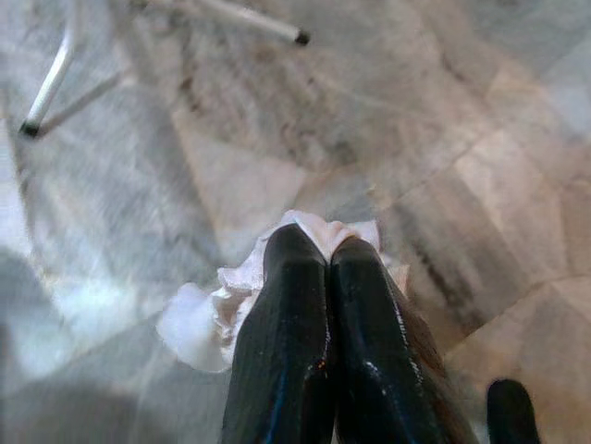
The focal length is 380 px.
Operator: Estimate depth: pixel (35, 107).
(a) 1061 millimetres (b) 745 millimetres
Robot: b
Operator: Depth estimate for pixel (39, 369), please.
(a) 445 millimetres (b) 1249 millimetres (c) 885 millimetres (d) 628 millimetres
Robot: d
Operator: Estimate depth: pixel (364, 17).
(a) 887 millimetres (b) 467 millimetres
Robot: a
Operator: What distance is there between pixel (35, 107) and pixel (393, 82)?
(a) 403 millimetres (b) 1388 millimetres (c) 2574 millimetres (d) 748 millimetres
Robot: d
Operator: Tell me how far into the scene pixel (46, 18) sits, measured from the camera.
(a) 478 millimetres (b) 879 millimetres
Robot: b
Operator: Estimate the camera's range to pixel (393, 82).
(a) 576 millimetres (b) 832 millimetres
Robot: b
